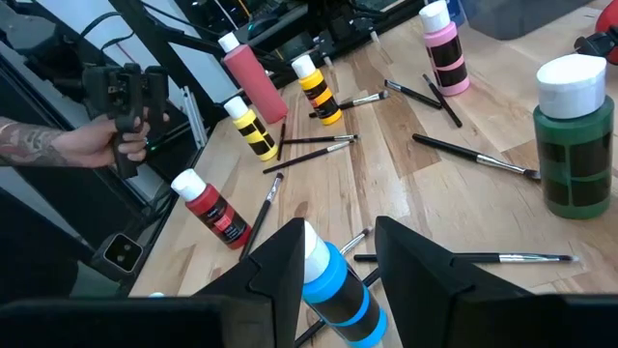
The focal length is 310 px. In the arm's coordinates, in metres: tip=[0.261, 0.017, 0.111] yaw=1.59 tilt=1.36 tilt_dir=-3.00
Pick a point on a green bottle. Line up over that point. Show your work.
Green bottle: pixel (574, 111)
Going straight down, the gripper lands: below the image
Error right in the image: about 0.111 m
Error up in the image: about 0.068 m
Image right, in the arm's axes = (cos(yaw), sin(yaw)) = (cos(1.59), sin(1.59)) = (-0.019, 1.000)
Image up, in the arm's axes = (-sin(yaw), cos(yaw)) = (-1.000, -0.019)
Move = error right * image right + error up * image up = 0.111 * (-0.019, 1.000) + 0.068 * (-1.000, -0.019) = (-0.070, 0.110) m
Target = tip + move = (0.261, 0.017) + (-0.070, 0.110) = (0.191, 0.127) m
Distance to move = sqrt((-0.070)^2 + 0.110^2) = 0.130 m
Lined up to begin with (within 0.02 m)? 0.130 >= 0.02, so no
